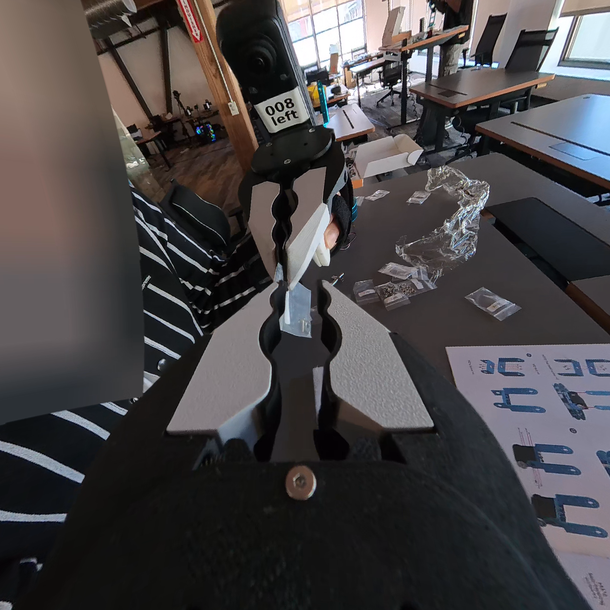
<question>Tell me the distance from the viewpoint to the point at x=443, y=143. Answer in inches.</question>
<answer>I'd say 135.5 inches.</answer>
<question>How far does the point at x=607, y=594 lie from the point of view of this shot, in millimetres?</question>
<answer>The point at x=607, y=594 sits about 195 millimetres away.</answer>
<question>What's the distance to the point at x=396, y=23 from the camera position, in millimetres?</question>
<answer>I'd estimate 3405 millimetres.</answer>
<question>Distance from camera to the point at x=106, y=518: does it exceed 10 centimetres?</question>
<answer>Nope</answer>
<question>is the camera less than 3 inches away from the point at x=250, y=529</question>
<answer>Yep</answer>
